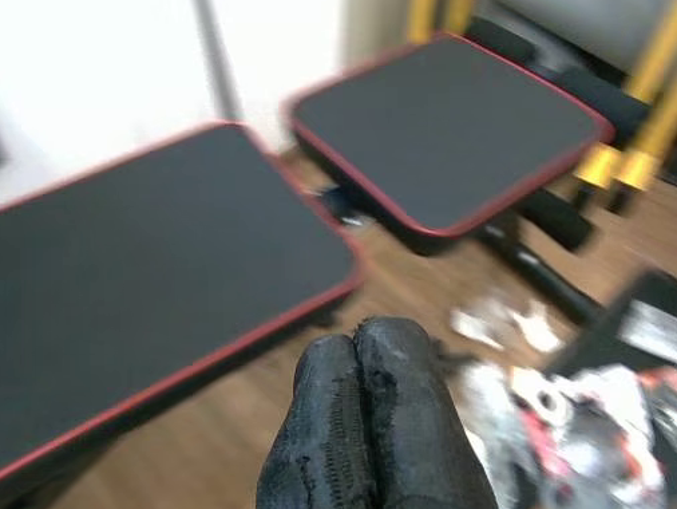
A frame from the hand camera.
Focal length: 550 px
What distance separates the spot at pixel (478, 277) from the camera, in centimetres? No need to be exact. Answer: Approx. 93 centimetres.
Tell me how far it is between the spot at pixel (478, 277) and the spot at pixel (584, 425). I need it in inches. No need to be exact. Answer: Approx. 12 inches.
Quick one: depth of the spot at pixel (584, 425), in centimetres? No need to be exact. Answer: Approx. 72 centimetres.
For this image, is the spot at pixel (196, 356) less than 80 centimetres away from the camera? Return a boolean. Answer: True
